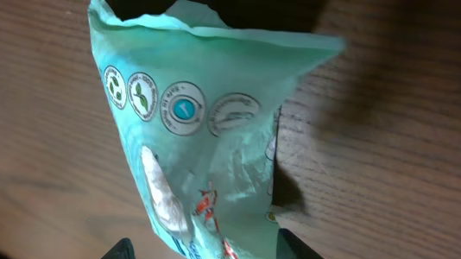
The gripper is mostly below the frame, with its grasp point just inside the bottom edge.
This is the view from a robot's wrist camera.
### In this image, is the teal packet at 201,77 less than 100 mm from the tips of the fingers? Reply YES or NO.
YES

